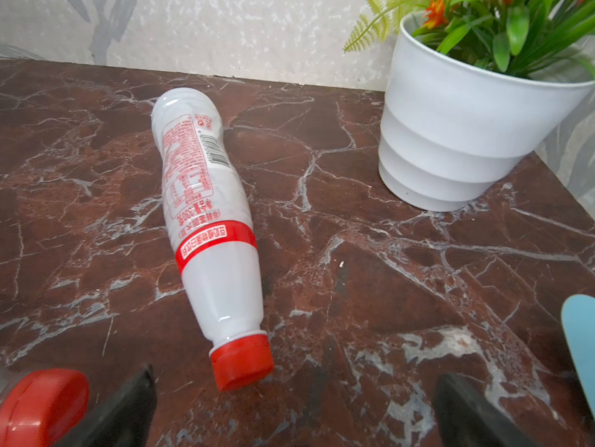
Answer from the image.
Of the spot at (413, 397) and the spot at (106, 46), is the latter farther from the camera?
Yes
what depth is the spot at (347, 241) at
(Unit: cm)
22.5 cm
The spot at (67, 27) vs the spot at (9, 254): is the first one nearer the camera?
No
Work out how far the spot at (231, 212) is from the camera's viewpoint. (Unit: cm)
16.9 cm
